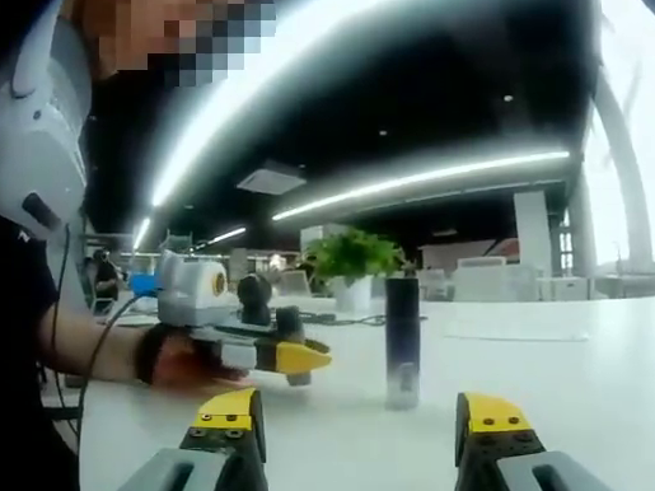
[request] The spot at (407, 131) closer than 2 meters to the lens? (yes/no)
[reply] No.
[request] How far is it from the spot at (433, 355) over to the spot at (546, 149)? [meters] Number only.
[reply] 3.97
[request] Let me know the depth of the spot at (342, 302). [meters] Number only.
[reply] 0.99
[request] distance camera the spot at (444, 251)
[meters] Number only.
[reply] 4.95
